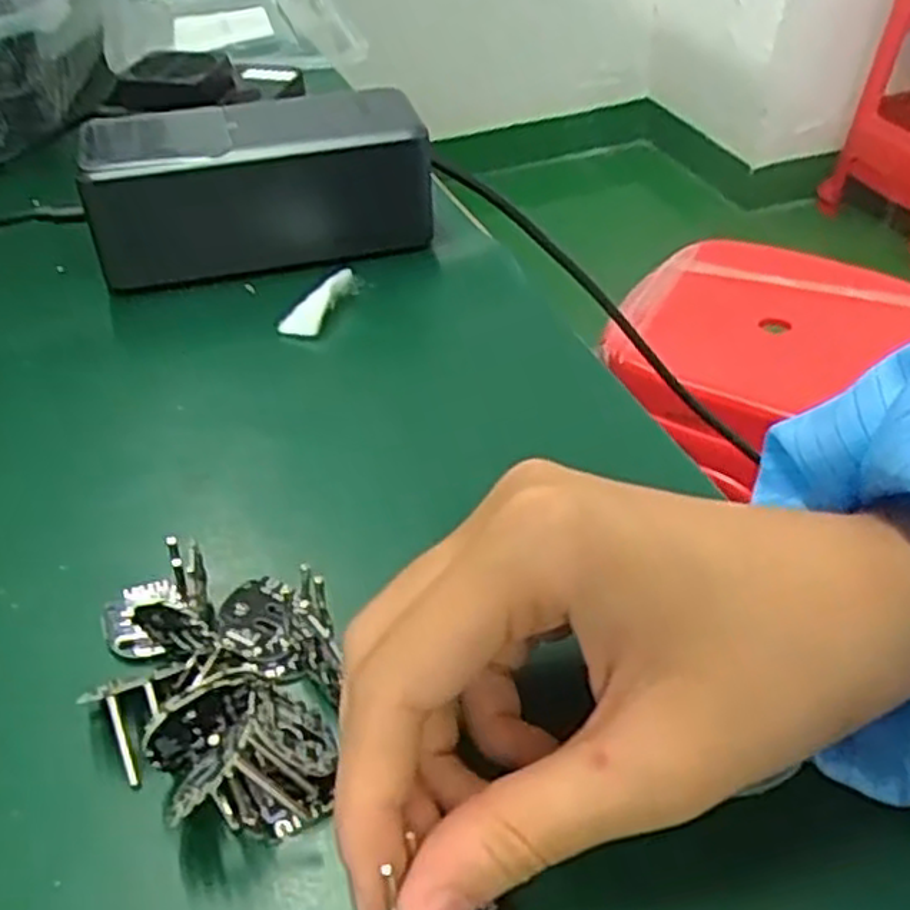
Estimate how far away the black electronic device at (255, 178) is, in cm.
37.8
